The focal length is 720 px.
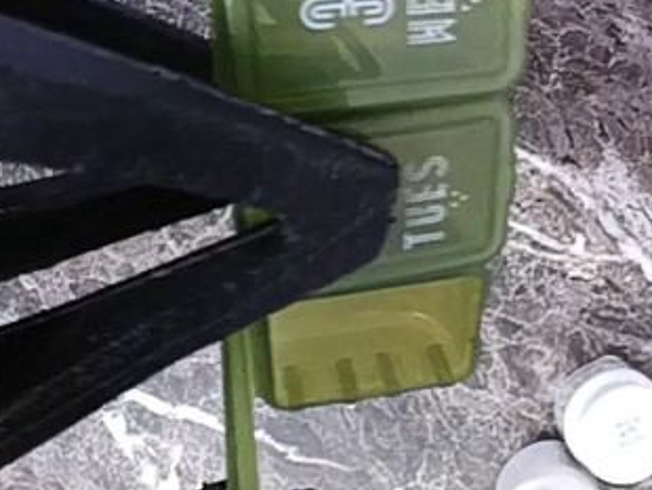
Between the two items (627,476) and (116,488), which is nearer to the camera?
(627,476)

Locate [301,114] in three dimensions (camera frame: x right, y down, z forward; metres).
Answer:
(-0.003, -0.017, 0.091)

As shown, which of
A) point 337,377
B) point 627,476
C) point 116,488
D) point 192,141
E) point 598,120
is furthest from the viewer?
point 116,488

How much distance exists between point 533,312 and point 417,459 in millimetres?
61

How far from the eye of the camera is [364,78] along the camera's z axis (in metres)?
0.090

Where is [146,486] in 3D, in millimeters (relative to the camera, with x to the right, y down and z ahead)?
(-65, 92, 256)

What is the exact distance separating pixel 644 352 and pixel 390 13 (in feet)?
0.564

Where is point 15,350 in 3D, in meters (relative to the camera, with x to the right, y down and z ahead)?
(-0.040, 0.014, 0.087)

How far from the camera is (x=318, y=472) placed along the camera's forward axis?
0.788 ft

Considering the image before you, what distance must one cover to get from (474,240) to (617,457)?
0.316 ft

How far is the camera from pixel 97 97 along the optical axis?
6.8 cm

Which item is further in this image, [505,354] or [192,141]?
[505,354]

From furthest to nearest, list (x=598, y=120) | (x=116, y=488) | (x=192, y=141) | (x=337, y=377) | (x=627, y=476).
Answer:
(x=116, y=488) → (x=598, y=120) → (x=627, y=476) → (x=337, y=377) → (x=192, y=141)

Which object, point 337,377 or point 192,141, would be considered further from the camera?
point 337,377

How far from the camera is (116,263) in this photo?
26.0cm

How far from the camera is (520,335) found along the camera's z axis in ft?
0.739

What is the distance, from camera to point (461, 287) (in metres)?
0.117

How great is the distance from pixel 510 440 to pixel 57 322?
0.174m

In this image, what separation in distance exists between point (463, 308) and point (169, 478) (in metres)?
0.174

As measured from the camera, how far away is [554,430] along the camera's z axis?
0.222 metres

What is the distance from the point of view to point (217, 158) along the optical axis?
8.0 centimetres

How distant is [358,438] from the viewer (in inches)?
9.35

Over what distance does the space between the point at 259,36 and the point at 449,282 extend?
5.2 centimetres
